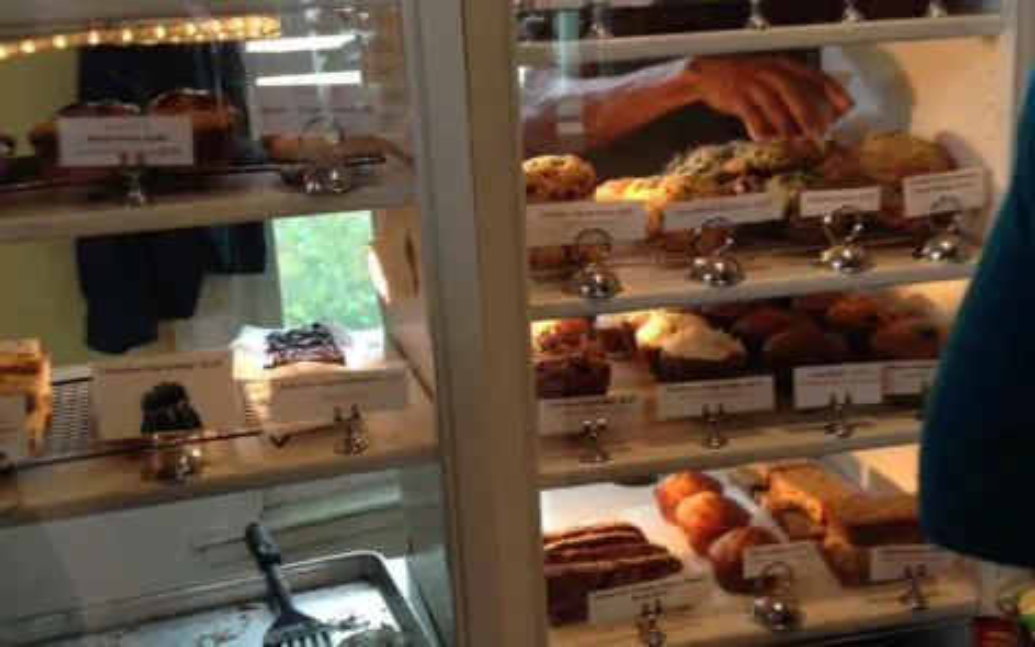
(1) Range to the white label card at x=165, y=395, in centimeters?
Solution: Depth: 132.2 centimeters.
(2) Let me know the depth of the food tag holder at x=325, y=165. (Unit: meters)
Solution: Maybe 1.322 meters.
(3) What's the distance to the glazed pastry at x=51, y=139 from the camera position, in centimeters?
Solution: It's roughly 129.5 centimeters from the lens.
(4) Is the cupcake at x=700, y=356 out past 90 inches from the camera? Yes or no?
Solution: No.
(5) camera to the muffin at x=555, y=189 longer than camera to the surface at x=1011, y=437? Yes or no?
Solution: Yes.
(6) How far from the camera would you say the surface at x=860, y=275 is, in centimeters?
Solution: Estimated at 144.8 centimeters.
